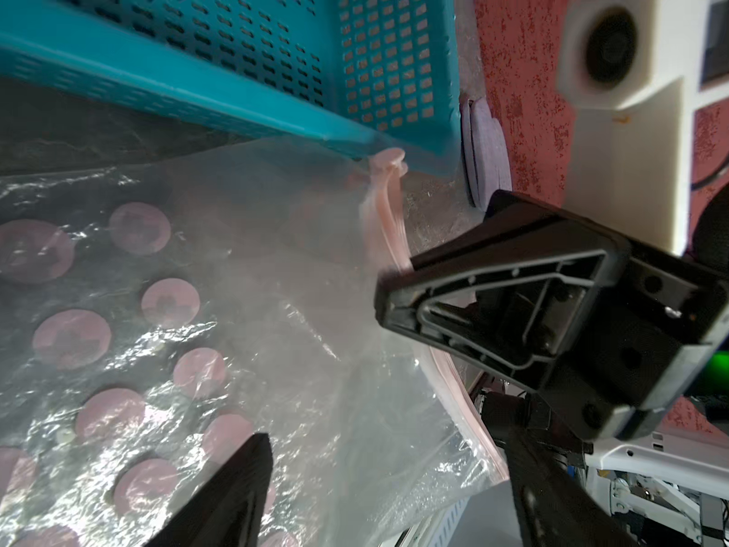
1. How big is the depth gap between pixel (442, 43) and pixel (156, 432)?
Roughly 51 mm
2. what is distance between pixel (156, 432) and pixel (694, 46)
Roughly 270 mm
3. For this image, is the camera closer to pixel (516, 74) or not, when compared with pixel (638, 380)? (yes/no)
No
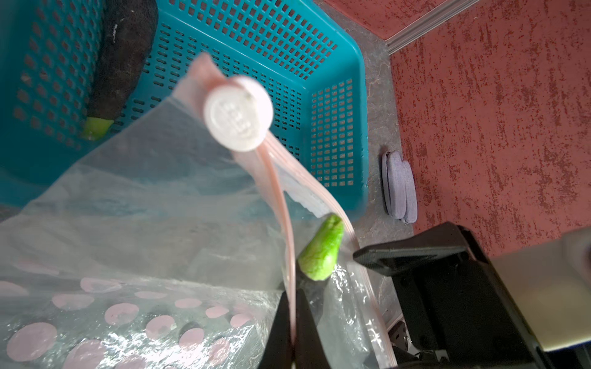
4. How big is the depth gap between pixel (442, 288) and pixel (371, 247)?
Roughly 27 mm
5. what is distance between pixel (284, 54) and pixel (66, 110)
Roughly 267 mm
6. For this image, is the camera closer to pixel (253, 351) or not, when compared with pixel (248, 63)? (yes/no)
Yes
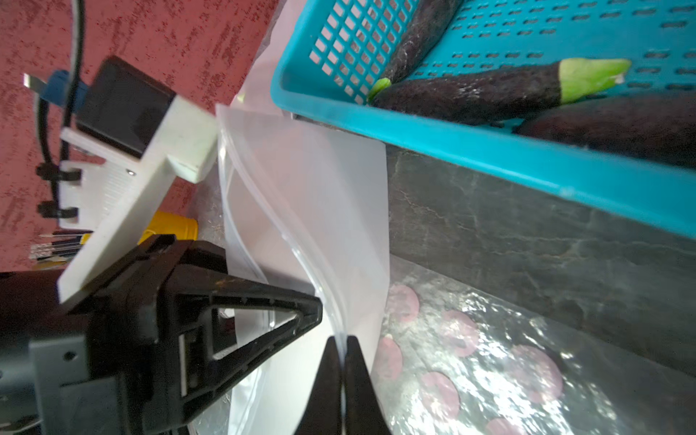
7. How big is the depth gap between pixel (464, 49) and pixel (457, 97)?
Roughly 43 mm
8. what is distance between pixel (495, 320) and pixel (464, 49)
Roughly 210 mm
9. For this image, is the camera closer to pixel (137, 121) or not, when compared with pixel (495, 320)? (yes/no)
Yes
